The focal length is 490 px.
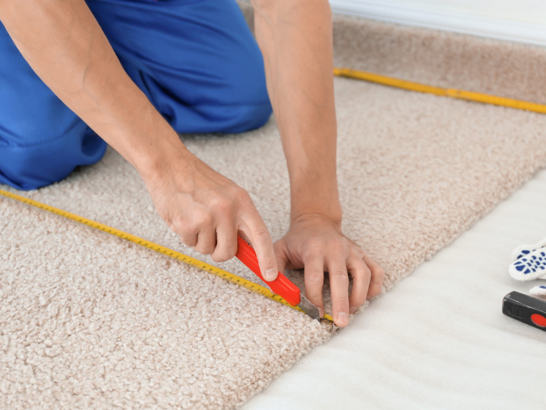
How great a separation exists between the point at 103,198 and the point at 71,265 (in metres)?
0.27

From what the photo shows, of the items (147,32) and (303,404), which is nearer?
(303,404)

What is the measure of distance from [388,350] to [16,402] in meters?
0.56

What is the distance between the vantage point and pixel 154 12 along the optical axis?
137cm

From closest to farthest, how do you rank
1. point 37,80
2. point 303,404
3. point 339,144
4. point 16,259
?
1. point 303,404
2. point 16,259
3. point 37,80
4. point 339,144

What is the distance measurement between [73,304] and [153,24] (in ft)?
2.81

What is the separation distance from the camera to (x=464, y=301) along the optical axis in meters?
0.92

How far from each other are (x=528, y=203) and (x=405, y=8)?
0.97 m

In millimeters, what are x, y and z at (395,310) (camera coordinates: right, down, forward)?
(222, 190, 893)

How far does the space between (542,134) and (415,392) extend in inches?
40.6

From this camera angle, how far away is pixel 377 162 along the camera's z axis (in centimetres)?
135

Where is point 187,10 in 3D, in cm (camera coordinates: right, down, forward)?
(-24, -55, 140)

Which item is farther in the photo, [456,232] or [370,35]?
[370,35]

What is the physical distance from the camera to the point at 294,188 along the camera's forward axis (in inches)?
39.7

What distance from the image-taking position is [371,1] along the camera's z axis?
74.4 inches

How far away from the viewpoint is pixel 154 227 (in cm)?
109

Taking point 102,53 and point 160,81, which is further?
point 160,81

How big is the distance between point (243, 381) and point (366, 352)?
21 centimetres

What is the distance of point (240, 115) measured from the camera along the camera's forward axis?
1.49 m

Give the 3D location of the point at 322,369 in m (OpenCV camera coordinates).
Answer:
(0.08, 0.25, 0.77)

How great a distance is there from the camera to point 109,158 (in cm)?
140

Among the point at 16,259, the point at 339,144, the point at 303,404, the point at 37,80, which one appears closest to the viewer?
the point at 303,404

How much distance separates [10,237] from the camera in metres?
1.06
